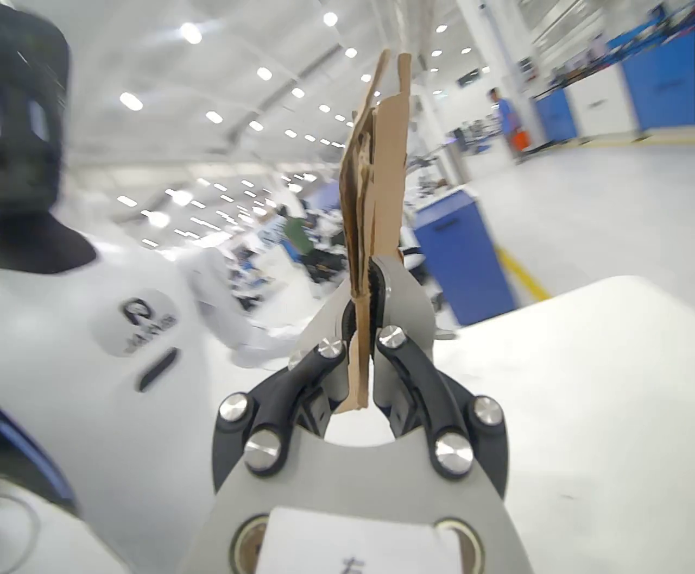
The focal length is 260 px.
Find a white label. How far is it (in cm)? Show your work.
Location: (300, 541)
Endpoints: (263, 540), (457, 540)
Apparent size = 457 - 263 = 194 px
Actual size ≈ 3.6 cm
Distance from the camera = focal length * actual size / apparent size = 260 * 3.6 / 194 = 4.8 cm
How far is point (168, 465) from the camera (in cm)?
32.3
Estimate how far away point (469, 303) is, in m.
1.720
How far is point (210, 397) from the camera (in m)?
0.414
